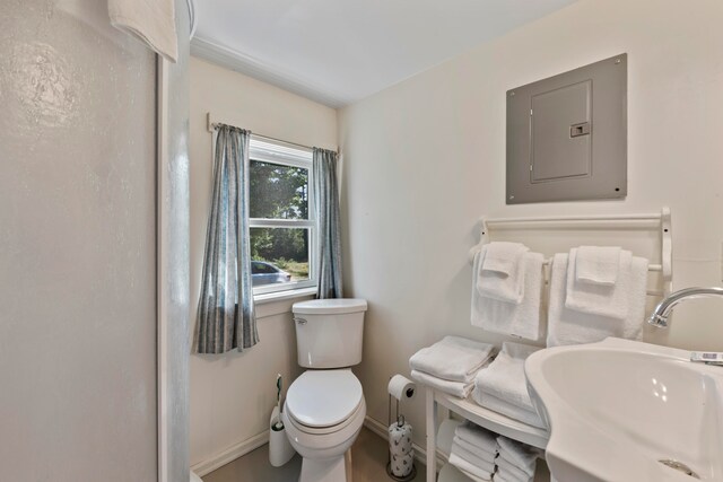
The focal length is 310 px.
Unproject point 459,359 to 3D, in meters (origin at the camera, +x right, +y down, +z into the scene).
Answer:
(0.41, 0.50, 1.28)

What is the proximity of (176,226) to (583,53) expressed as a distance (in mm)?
1569

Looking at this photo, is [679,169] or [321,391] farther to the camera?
[321,391]

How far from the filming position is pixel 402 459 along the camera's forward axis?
1.58 m

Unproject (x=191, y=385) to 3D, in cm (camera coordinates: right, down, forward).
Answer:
(-87, 74, 157)

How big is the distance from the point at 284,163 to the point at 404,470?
1897 mm

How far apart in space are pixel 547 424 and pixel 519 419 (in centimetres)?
55

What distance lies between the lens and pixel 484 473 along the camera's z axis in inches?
44.3

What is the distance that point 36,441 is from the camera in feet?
1.59

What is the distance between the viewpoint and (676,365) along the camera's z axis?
79 centimetres

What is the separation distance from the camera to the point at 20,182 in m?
0.47

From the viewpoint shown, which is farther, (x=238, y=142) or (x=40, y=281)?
(x=238, y=142)

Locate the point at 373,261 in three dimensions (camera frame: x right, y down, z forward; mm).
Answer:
(77, 131, 1980)

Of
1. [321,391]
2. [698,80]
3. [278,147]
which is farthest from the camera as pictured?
[278,147]

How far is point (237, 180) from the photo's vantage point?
166 centimetres

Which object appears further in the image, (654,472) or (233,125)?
(233,125)

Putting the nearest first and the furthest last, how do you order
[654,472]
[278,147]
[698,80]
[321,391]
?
[654,472] → [698,80] → [321,391] → [278,147]

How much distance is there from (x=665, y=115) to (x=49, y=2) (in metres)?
1.63

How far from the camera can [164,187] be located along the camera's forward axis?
71 centimetres

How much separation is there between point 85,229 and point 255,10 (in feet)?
3.81

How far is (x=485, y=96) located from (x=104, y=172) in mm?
1500

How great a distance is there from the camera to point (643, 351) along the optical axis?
85cm

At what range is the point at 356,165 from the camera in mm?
2074
